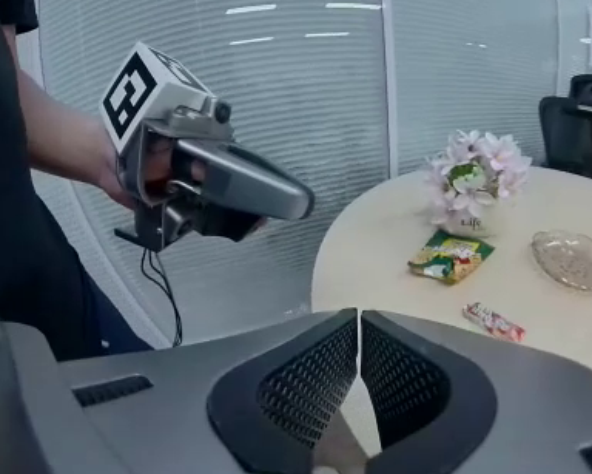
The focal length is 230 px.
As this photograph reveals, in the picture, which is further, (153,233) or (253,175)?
(153,233)

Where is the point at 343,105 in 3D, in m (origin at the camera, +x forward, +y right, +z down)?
(0.613, 0.126, -0.388)

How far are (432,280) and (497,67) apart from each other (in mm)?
956

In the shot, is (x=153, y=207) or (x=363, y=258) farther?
(x=363, y=258)

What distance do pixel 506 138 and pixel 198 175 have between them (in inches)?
17.64

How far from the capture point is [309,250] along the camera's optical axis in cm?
86.8

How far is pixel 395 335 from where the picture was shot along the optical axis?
84mm

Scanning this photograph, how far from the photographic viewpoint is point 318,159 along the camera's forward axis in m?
0.696

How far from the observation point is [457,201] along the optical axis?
0.294 m

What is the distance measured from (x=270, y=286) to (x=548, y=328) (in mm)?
847

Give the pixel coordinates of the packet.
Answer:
[449,255]

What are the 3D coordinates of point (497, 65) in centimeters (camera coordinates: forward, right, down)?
(53.7, 76.9, -67.0)

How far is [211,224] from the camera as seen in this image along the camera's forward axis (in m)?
0.230

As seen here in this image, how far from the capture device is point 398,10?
452 millimetres

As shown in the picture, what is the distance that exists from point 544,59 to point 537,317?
4.326ft

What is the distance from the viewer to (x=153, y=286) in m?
0.860

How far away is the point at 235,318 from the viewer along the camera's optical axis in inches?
38.90

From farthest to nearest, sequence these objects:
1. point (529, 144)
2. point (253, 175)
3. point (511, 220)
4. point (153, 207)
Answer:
point (529, 144) → point (511, 220) → point (153, 207) → point (253, 175)
